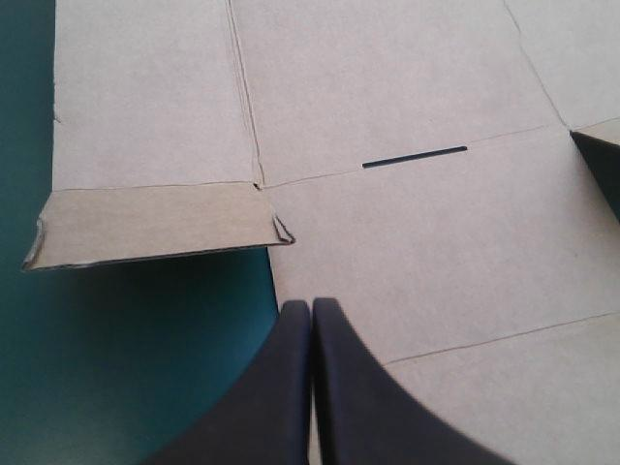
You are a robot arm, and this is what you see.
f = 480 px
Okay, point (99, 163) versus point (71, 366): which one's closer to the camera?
point (71, 366)
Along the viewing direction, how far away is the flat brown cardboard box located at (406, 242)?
9.5 inches
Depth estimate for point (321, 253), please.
9.4 inches
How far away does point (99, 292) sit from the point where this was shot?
8.9 inches
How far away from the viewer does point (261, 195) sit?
9.8 inches
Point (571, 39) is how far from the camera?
11.7 inches
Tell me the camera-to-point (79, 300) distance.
8.9 inches
